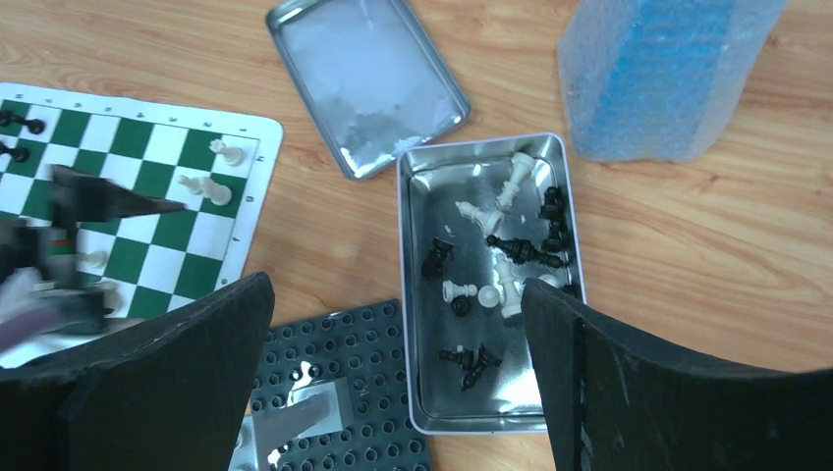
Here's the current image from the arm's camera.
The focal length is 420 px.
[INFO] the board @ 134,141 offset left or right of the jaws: 258mm left
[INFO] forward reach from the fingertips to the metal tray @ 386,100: 238mm
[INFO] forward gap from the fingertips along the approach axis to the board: 237mm
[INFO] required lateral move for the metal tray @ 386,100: left
